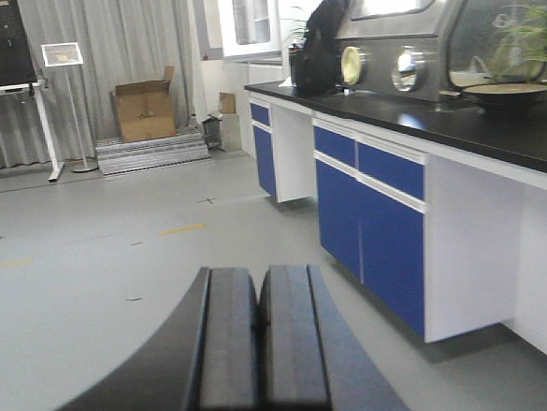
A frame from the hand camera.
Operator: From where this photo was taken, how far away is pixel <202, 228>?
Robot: 2682 mm
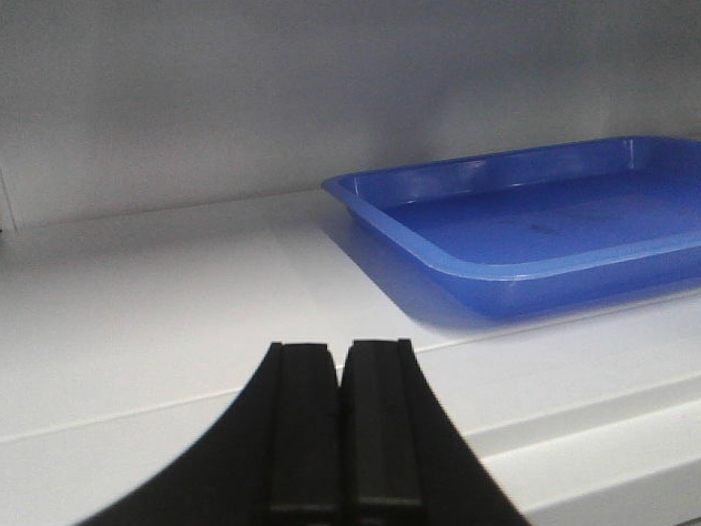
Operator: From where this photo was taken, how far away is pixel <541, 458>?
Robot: 183 mm
